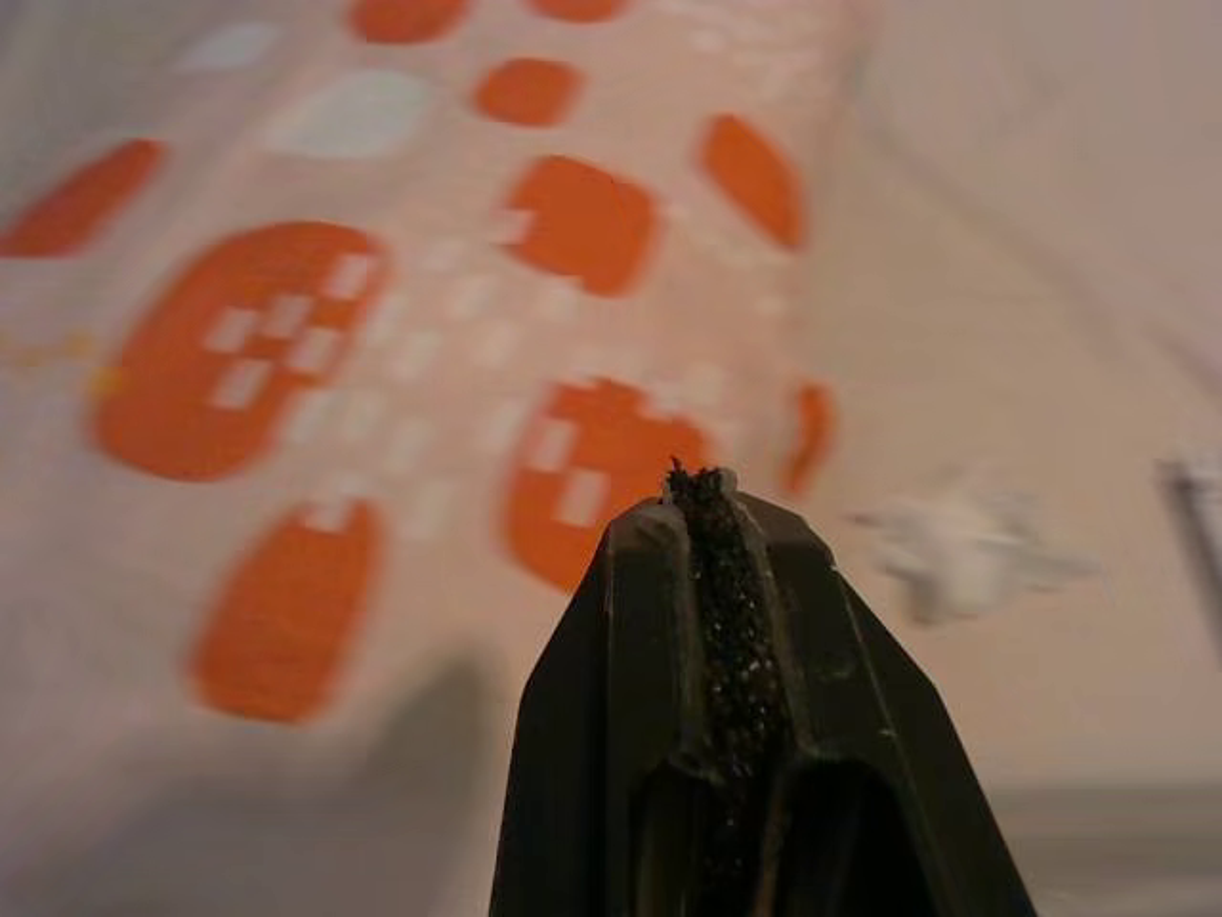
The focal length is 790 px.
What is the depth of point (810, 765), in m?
0.060
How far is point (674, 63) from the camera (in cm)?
32.2
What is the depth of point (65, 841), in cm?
18.1
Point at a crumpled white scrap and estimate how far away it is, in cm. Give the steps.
Position in the image: (953, 551)
Opposite edges: (953, 481), (995, 604)
Size in the image = sqrt((995 - 953)^2 + (604 - 481)^2) = 130 px
True size ≈ 6.2 cm
Depth = focal length * true size / size in the image = 790 * 6.2 / 130 = 37.7 cm
